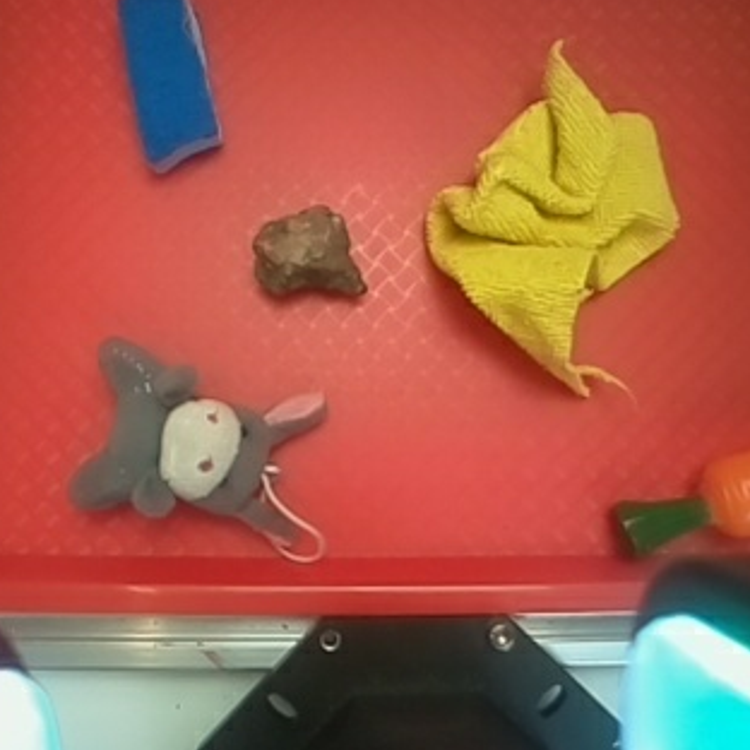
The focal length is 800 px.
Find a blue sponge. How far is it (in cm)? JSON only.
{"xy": [169, 68], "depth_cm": 31.0}
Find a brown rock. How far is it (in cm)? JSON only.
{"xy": [308, 256], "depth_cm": 29.6}
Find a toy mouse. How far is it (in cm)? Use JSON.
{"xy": [188, 448], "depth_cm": 27.9}
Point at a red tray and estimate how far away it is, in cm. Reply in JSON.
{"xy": [342, 568], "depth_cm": 29.5}
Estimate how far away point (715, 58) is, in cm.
32.2
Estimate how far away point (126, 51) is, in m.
0.313
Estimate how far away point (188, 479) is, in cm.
27.9
